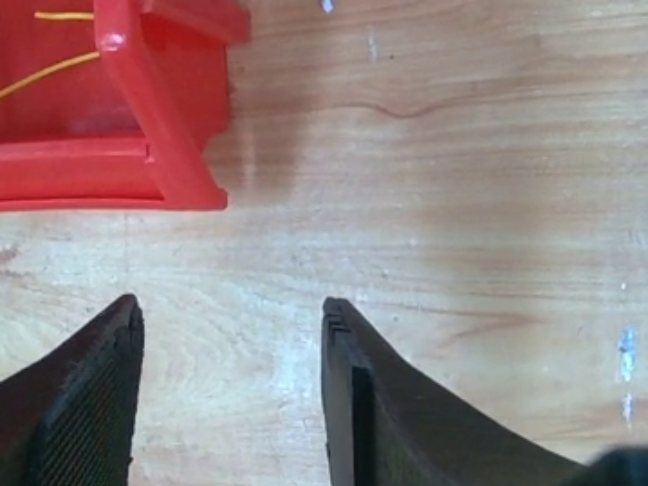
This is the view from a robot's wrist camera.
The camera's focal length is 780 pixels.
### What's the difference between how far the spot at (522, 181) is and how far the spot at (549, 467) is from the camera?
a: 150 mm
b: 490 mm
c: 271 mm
a

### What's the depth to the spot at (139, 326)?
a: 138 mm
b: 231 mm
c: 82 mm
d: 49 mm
a

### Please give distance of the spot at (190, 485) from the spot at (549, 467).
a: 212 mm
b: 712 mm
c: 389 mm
a

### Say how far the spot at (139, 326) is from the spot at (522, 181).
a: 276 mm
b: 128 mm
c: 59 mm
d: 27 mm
b

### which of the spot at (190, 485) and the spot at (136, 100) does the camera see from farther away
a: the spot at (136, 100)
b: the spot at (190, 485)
b

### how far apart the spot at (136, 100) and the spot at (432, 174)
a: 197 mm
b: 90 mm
b

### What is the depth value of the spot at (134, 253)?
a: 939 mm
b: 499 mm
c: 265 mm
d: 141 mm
c

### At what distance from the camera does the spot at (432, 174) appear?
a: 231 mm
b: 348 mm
a

